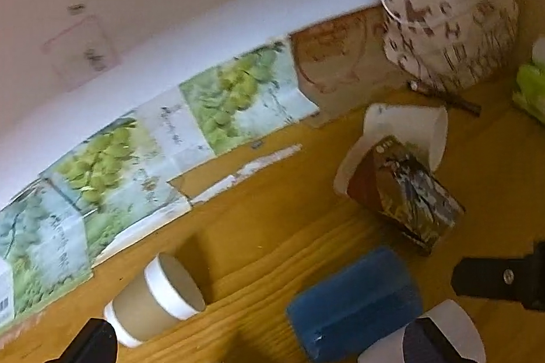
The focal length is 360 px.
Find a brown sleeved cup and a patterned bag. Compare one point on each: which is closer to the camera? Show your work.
Brown sleeved cup: pixel (154, 309), depth ~ 31.2 cm
Patterned bag: pixel (449, 30), depth ~ 35.5 cm
Depths: 31.2 < 35.5
Closer to the camera: brown sleeved cup
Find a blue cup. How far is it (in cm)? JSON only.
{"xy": [355, 306], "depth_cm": 26.7}
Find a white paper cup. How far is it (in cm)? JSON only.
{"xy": [414, 126], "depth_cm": 34.0}
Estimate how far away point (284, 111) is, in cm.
48.6
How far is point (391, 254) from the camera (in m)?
0.277
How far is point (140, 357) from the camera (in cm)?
33.9
